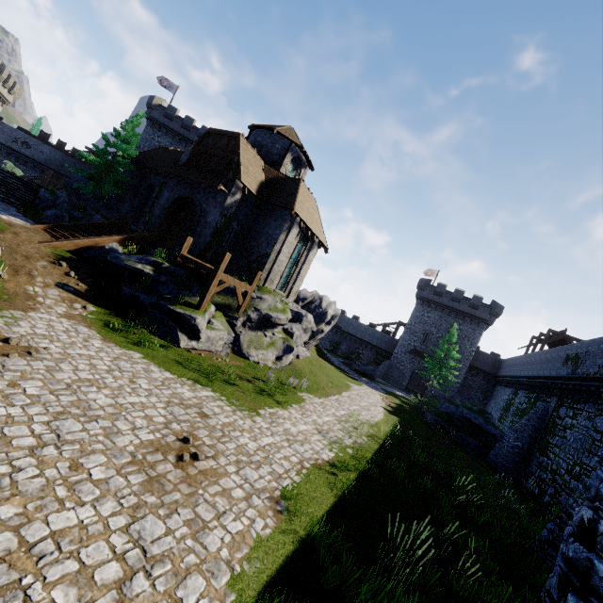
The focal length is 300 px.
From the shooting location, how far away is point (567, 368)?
19.8m

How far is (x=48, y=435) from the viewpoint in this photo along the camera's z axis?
5453 mm

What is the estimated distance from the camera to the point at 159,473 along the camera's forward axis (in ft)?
19.1

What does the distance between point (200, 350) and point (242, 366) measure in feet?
7.37

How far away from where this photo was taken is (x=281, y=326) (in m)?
20.4

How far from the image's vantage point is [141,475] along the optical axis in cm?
558

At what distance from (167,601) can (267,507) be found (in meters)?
2.70

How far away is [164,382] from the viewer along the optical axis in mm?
9703

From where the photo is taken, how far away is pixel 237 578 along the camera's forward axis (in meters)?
4.59

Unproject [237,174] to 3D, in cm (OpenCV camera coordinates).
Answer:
(-414, -824, 1961)

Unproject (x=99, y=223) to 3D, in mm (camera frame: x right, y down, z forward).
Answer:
(-12118, -4661, 18078)

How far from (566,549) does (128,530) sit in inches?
288

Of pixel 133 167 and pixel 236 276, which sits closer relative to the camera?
pixel 236 276

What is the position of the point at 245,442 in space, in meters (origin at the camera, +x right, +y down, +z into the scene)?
(-1.57, 3.94, 8.44)

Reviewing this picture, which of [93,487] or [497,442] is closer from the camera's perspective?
[93,487]

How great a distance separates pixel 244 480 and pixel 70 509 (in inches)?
132

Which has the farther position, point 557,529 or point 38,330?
point 557,529

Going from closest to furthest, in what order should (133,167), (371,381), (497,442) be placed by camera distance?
(497,442), (133,167), (371,381)

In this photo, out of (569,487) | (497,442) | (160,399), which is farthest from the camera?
(497,442)

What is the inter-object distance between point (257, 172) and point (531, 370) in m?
29.1

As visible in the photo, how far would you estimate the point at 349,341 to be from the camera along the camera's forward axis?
5362 centimetres

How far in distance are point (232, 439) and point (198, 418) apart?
1140mm

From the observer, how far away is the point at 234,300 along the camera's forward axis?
18312 millimetres
